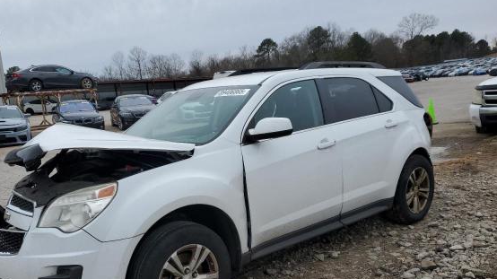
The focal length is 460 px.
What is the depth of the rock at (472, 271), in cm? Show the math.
Edge pixels: (461, 269), (485, 275)
Actual size ≈ 20.6 cm
Size in the image = sqrt((485 - 461)^2 + (275 - 269)^2) = 25 px
Depth = focal length * actual size / size in the image = 460 * 20.6 / 25 = 379.0 cm
